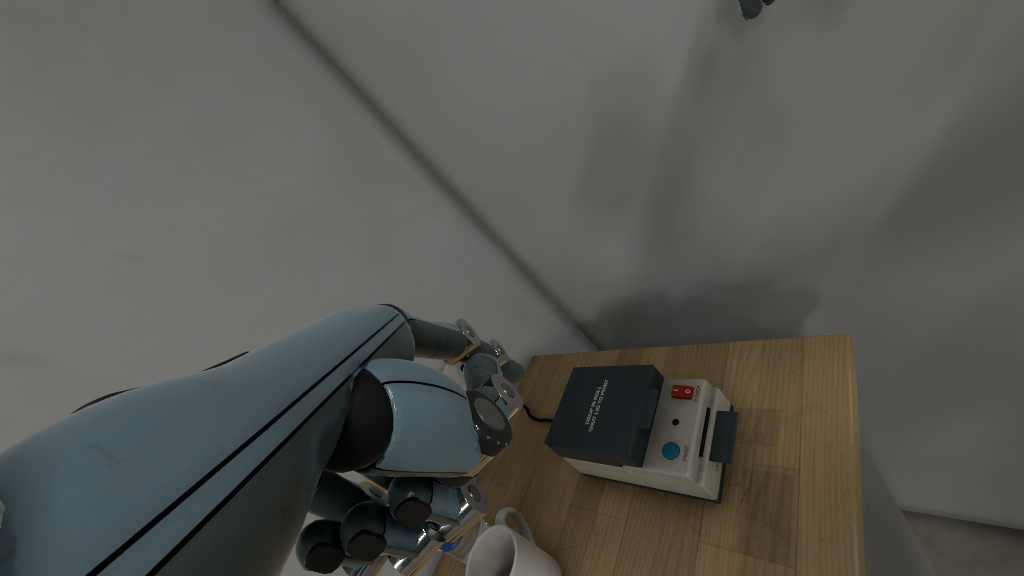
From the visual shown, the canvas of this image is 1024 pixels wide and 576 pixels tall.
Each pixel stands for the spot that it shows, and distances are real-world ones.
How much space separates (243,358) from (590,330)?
0.93 m

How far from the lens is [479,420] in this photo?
5.11 inches

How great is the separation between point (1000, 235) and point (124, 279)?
1012 millimetres

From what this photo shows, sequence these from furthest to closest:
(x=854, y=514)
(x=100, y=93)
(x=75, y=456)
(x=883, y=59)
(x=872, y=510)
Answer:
(x=872, y=510) > (x=100, y=93) > (x=883, y=59) > (x=854, y=514) > (x=75, y=456)

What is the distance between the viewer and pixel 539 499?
0.62 m

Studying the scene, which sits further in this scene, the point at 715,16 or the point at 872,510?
the point at 872,510

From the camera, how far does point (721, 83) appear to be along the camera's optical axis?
476 mm

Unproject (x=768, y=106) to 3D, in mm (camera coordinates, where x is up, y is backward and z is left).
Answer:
(208, -474, -294)

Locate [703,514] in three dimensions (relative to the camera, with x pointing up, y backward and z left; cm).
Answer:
(-25.1, -45.7, -21.2)

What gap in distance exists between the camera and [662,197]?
624 millimetres

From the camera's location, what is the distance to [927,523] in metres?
0.97

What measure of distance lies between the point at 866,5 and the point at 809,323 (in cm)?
47.7

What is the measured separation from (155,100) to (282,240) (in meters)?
0.22

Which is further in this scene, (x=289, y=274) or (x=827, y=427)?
(x=289, y=274)

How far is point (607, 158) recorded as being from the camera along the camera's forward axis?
0.61m

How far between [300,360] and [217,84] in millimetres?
678

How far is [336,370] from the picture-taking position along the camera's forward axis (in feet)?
0.31

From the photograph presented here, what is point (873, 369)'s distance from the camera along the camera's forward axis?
0.71 metres

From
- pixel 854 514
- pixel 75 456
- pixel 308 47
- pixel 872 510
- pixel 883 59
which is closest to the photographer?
pixel 75 456

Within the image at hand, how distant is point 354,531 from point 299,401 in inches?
2.71

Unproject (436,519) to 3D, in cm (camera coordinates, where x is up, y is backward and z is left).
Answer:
(-7.6, -13.5, 2.5)

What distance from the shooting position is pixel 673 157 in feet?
1.86

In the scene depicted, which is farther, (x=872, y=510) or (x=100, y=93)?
(x=872, y=510)
